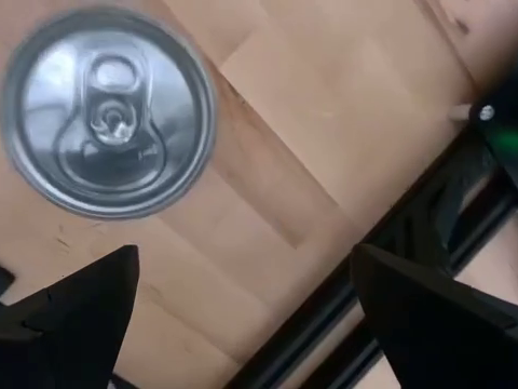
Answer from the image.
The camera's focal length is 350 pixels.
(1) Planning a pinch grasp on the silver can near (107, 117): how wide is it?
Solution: 12.0 cm
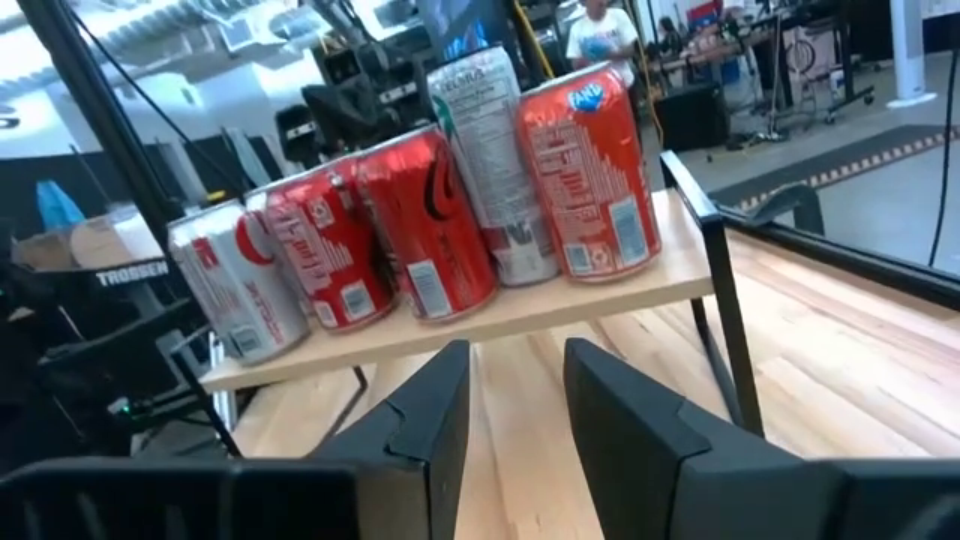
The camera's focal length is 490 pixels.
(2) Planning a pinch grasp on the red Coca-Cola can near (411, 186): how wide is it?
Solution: 5.9 cm
